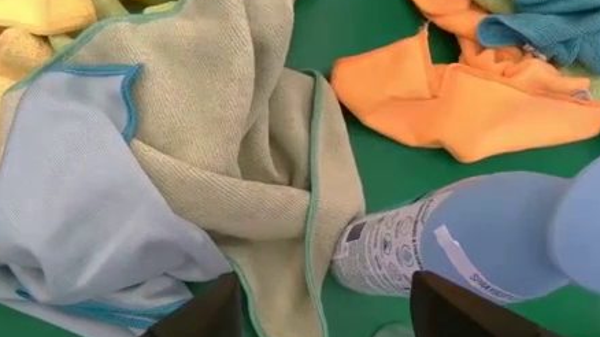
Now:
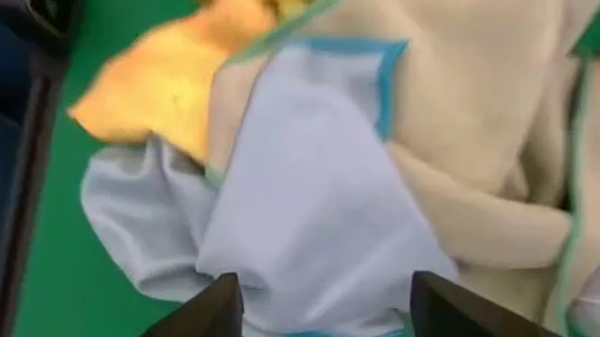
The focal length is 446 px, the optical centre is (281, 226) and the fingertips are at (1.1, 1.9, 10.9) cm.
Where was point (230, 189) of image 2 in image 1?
[1, 188]
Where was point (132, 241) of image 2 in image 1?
out of view
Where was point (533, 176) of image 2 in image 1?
[289, 167]
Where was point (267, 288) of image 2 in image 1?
[41, 266]
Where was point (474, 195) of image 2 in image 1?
[207, 176]
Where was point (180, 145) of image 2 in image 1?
out of view
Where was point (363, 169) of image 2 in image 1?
[110, 161]
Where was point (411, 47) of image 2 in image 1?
[146, 69]
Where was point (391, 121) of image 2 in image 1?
[134, 124]
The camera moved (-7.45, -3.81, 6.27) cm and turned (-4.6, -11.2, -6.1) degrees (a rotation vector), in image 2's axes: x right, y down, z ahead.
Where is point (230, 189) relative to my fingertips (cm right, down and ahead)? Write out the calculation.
Same point in image 1: (1, 188)
Lens distortion: small
Corrected for the turn = (1, 188) rotated by (4.6, 11.2, 6.1) degrees = (115, 134)
Parallax in x = 115 - 230 = -115 px
Pixels from centre = 115 - 281 = -166 px
Depth = (focal length × move right - pixels from centre × move ahead) / parallax = (446 × (-7.45) - (-166) × 6.27) / (-115) = (-3322.7 - (-1040.82)) / (-115) = -2281.88 / (-115) = 19.8 cm
Right of the camera = (x - centre x) × depth / focal length = (230 - 281) × 19.8 / 446 = -2.3 cm
Down from the camera = (y - centre y) × depth / focal length = (189 - 226) × 19.8 / 446 = -1.6 cm
From the fingertips = (right, down, depth) - fingertips = (-2.3, -1.6, 19.8) - (1.1, 1.9, 10.9) = (-3.4, -3.5, 8.9) cm
Is that point where the fingertips would close? no
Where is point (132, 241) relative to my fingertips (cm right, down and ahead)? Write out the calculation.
Same point in image 1: out of view, so can't triangulate
Estimated depth ≈ 25.4 cm
Right of the camera = (x - centre x) × depth / focal length = (132 - 281) × 25.4 / 446 = -8.5 cm
Down from the camera = (y - centre y) × depth / focal length = (241 - 226) × 25.4 / 446 = 0.9 cm
From the fingertips = (right, down, depth) - fingertips = (-8.5, 0.9, 25.4) - (1.1, 1.9, 10.9) = (-9.6, -1.0, 14.5) cm
Is that point where the fingertips would close? no
